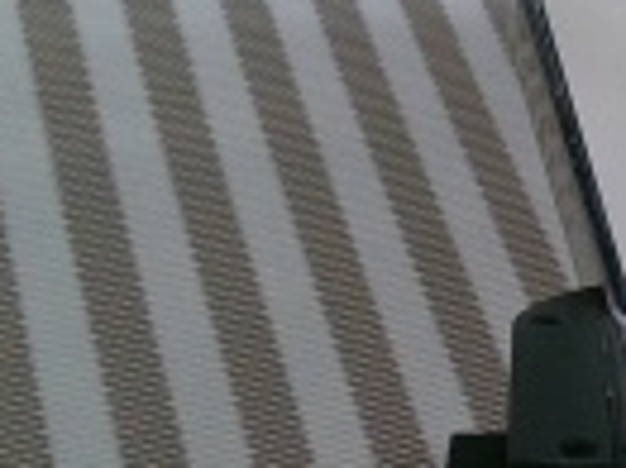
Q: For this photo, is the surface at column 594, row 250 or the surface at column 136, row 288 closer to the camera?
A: Between the surface at column 594, row 250 and the surface at column 136, row 288, the one closer to the camera is the surface at column 594, row 250.
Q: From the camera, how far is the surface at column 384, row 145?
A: The depth of the surface at column 384, row 145 is 25.3 centimeters.
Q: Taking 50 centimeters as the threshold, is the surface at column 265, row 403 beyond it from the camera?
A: no
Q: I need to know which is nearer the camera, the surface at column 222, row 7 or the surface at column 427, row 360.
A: Between the surface at column 222, row 7 and the surface at column 427, row 360, the one more in the foreground is the surface at column 427, row 360.
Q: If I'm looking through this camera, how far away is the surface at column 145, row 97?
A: The camera sees the surface at column 145, row 97 at a depth of 25.3 centimeters.
